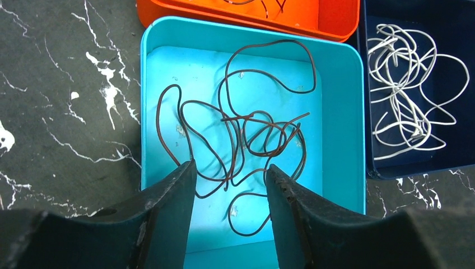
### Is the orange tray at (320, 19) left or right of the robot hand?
Right

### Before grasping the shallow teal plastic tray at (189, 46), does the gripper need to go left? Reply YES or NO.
YES

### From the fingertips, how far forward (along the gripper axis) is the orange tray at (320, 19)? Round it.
18 cm

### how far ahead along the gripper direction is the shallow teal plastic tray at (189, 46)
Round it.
11 cm

